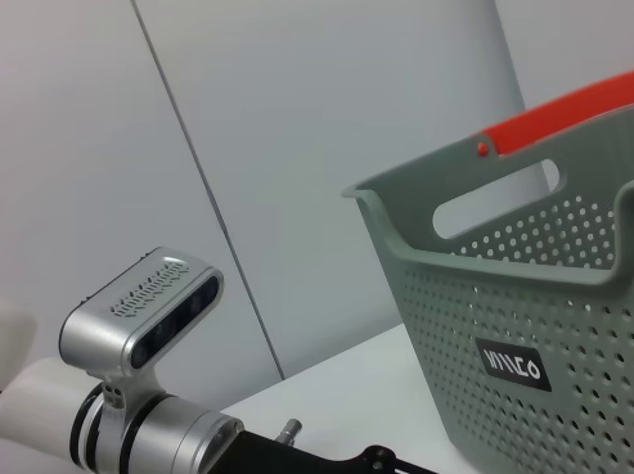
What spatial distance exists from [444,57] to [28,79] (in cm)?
43.3

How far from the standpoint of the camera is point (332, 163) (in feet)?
2.807

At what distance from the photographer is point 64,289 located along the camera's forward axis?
2.597ft

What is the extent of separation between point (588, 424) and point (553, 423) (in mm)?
28

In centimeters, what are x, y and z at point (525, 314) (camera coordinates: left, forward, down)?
(-9.4, 35.0, 3.5)

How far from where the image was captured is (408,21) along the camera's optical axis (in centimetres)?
85.7

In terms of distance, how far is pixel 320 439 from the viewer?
0.639 m

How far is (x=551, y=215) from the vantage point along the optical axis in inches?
23.19

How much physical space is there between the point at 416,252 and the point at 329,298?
17.50 inches

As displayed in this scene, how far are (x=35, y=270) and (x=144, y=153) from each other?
0.521 feet

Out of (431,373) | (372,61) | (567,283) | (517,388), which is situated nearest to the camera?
(567,283)

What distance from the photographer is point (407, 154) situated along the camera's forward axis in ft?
2.875

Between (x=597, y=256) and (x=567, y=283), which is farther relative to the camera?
(x=597, y=256)

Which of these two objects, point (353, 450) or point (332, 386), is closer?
point (353, 450)

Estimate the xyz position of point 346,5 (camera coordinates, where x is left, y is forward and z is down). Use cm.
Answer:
(-3.1, 83.7, -24.4)

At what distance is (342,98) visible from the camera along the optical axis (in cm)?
85.0

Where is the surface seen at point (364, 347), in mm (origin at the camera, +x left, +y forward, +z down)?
(-50, 814, 117)

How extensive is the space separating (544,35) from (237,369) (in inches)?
18.49

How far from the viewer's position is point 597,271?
29.3 centimetres

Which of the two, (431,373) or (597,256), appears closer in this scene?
(431,373)

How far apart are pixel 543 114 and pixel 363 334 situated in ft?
1.246

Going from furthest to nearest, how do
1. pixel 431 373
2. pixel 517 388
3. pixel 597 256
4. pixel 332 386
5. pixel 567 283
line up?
1. pixel 332 386
2. pixel 597 256
3. pixel 431 373
4. pixel 517 388
5. pixel 567 283

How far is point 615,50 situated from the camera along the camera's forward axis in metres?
0.684
